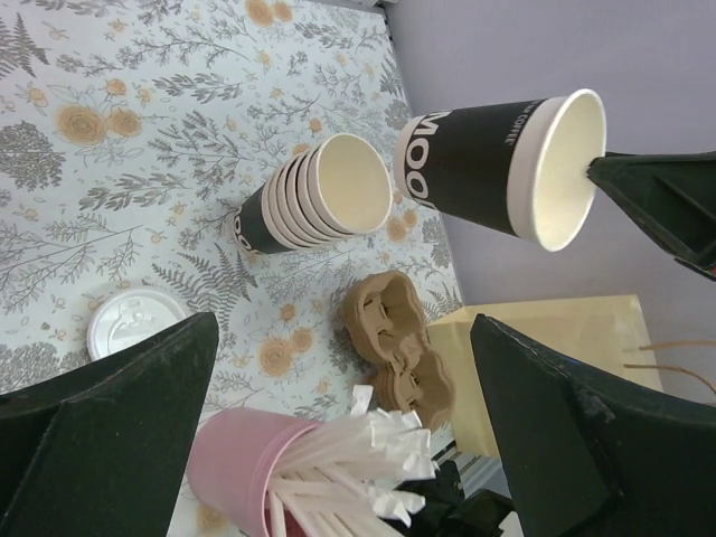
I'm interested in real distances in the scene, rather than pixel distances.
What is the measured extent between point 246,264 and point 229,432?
0.190 m

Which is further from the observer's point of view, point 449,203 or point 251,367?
point 251,367

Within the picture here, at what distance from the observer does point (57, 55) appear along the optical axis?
16.54 inches

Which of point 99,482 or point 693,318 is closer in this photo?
point 99,482

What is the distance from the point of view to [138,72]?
466 mm

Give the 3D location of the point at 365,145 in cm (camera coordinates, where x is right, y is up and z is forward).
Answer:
(1.4, 11.4, 39.6)

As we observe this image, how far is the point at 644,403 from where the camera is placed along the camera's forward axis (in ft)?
0.247

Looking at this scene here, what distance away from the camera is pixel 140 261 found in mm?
440

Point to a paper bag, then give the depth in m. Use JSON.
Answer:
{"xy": [593, 332], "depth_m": 0.510}

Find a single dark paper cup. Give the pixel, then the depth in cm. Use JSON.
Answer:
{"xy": [492, 168], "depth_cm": 23.9}

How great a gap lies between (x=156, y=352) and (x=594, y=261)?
26.10 inches

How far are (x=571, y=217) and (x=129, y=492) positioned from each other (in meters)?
0.269

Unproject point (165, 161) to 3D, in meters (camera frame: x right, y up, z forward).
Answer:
(-0.199, 0.120, 0.471)

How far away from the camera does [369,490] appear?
328 millimetres

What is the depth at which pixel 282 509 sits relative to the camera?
1.194 ft

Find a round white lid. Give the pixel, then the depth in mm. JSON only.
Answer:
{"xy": [129, 321], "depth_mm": 408}

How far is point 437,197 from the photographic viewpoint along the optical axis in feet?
0.924

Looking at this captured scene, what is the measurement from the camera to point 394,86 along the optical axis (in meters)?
0.731

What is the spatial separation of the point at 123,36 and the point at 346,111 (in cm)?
30.3

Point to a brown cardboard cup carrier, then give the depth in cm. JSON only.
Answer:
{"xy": [397, 347], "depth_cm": 55.2}

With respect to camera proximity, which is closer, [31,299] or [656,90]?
[31,299]
